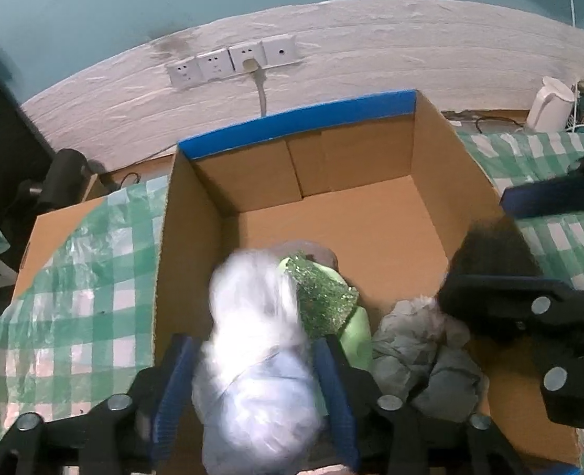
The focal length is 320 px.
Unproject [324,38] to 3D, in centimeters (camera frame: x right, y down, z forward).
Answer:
(9.7, -50.4, 70.2)

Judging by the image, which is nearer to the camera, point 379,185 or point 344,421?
point 344,421

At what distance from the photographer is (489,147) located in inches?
13.47

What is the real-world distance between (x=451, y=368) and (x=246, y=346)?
162 millimetres

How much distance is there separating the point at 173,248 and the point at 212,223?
9.7 centimetres

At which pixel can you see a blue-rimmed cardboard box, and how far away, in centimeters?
[302,135], 28.0 centimeters

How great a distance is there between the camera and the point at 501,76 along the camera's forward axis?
775mm

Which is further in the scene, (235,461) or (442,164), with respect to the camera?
(442,164)

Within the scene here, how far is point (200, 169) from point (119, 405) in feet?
0.85

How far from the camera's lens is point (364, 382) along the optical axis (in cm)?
8.7

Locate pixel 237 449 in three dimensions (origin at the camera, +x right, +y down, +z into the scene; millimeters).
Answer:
(-14, 63, 80)

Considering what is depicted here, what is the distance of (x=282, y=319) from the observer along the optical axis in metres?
0.11

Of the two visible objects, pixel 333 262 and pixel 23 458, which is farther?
pixel 333 262

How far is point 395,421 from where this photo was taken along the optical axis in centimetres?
6.8

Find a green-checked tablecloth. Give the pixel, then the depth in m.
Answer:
(71, 313), 0.309 m

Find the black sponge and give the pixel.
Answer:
(490, 255)

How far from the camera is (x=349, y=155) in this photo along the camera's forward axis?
1.001 ft

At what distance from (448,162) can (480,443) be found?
225 millimetres

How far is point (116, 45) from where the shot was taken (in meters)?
0.62

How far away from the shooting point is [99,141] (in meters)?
0.86
